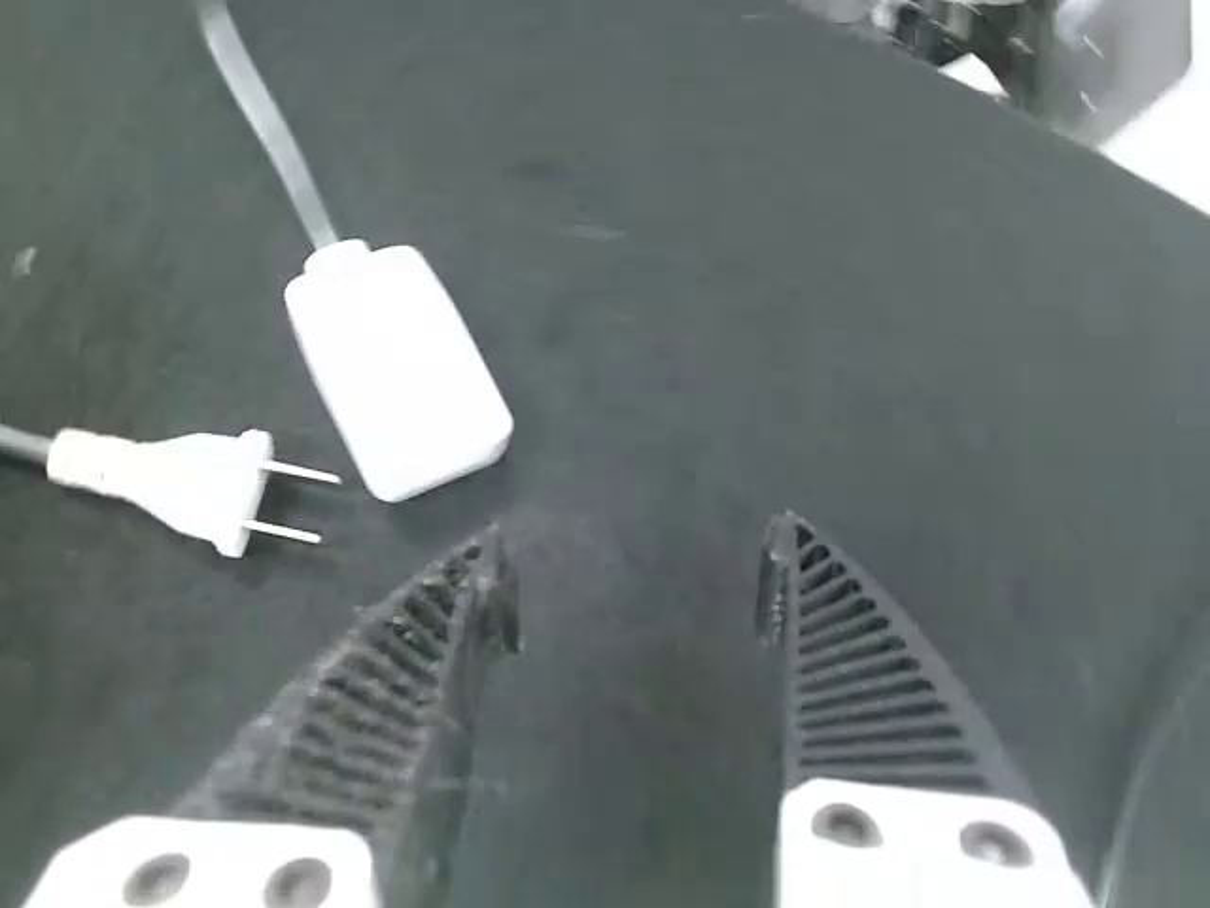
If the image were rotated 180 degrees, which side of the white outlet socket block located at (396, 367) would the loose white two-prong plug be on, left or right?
Right.
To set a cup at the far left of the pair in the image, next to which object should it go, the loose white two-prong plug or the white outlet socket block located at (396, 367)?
The loose white two-prong plug.
